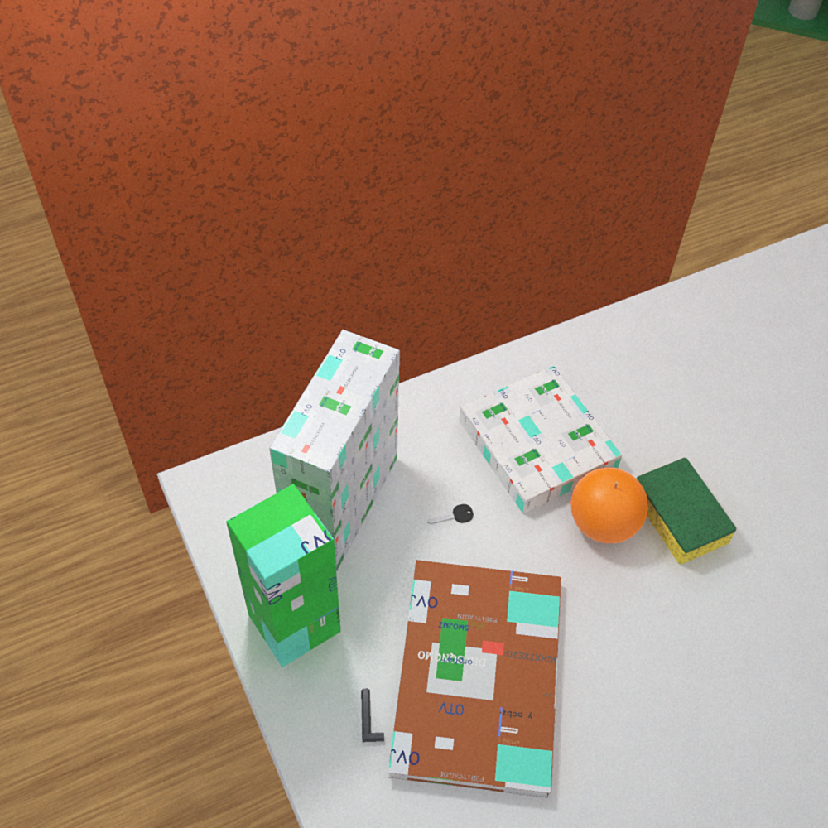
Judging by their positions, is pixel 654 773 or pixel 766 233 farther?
pixel 766 233

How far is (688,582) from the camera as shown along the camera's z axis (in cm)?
117.8

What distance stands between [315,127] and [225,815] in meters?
1.002

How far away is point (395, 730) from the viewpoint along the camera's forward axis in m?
1.062

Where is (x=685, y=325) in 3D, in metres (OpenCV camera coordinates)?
(0.339, -0.110, 1.380)

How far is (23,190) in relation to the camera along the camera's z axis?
7.764ft

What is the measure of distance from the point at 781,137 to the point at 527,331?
938 millimetres

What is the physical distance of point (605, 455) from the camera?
1.232 meters

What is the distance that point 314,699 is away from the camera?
1.095 m

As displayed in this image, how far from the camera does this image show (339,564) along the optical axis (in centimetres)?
117.5

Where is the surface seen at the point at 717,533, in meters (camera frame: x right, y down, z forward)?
(0.323, 0.127, 1.175)

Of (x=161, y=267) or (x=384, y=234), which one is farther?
(x=384, y=234)

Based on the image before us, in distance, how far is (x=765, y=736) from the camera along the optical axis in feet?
3.558

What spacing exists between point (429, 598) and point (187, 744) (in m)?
0.736

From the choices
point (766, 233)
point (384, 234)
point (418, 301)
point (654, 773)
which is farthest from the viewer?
point (766, 233)

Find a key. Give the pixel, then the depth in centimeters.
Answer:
(456,514), 121.5 centimeters

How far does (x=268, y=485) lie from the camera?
4.049 feet

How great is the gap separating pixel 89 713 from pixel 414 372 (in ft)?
2.549
